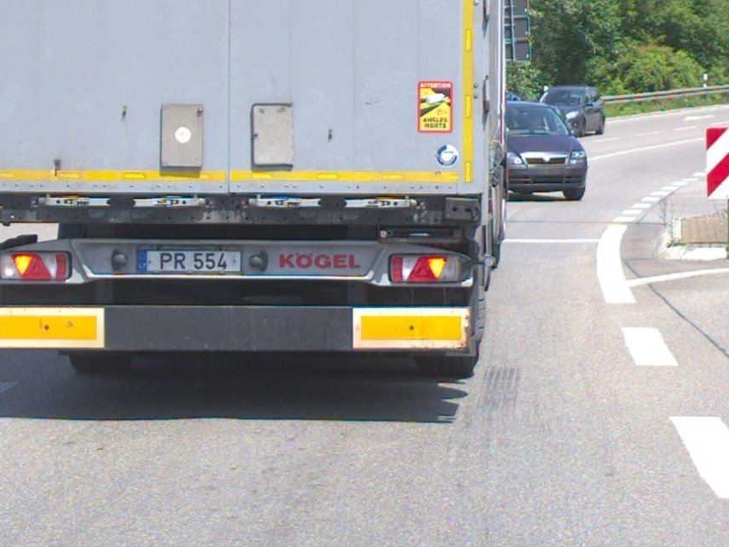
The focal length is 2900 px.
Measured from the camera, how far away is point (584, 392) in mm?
16221

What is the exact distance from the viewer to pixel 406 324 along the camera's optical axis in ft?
46.4

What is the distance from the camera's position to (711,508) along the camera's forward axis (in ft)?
38.1

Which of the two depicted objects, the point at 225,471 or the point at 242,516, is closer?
the point at 242,516

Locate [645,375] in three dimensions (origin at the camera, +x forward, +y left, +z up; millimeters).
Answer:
(17351, -1675, -601)

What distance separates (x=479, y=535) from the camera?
11.0 m

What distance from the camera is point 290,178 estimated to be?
1404cm

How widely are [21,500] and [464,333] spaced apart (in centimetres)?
316

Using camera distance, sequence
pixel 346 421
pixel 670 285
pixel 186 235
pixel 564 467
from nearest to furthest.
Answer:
pixel 564 467, pixel 346 421, pixel 186 235, pixel 670 285

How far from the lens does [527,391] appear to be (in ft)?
54.0

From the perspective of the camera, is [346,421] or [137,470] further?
[346,421]

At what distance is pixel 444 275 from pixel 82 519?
3412 millimetres

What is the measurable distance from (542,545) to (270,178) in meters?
3.90

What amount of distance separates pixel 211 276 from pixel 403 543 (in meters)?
3.84

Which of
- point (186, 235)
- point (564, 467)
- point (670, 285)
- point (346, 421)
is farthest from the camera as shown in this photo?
point (670, 285)

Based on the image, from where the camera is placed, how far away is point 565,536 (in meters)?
11.0

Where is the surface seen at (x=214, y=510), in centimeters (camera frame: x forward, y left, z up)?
(1156, 60, -93)

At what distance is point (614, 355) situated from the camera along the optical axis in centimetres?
1856

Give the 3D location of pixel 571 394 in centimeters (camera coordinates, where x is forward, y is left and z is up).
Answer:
(1621, -116, -67)

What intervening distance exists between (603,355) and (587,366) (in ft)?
1.84

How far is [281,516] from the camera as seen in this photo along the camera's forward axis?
444 inches

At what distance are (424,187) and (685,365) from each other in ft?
14.4

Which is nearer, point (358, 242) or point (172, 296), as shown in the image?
point (172, 296)
